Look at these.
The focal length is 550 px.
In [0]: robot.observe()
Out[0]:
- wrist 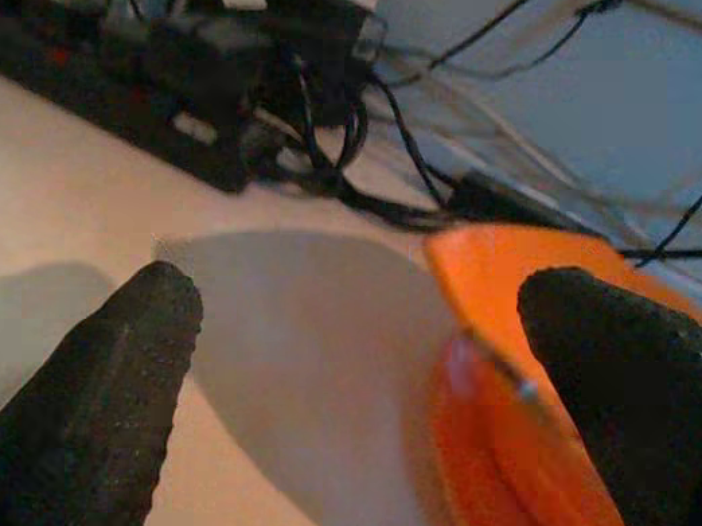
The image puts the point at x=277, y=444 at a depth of 16.8 centimeters.
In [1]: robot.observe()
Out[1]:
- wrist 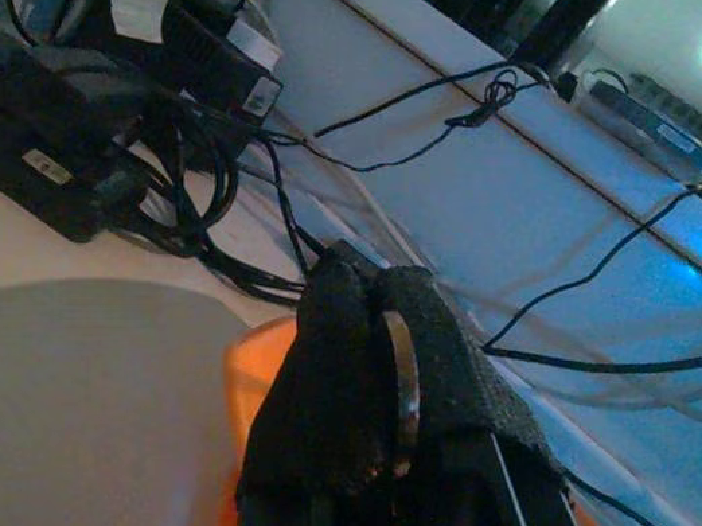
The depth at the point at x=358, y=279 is 8.9 centimeters.
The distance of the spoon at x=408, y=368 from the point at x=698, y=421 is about 47.6 centimeters.
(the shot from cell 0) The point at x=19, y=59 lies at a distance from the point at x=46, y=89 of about 2.2 centimeters.
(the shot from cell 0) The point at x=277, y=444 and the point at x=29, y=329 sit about 8.5 centimeters from each other.
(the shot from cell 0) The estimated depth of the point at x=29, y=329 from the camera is 16.5 centimeters.
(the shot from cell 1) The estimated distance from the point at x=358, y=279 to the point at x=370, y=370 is 2.5 centimeters.
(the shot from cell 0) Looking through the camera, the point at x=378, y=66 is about 51.8 centimeters away.
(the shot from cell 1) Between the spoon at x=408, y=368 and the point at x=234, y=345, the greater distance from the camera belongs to the point at x=234, y=345.
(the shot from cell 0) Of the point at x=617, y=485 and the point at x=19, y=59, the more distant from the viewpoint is the point at x=19, y=59.
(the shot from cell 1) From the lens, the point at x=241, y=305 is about 34.3 centimeters away.
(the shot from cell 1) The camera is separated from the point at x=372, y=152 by 50.1 centimeters.
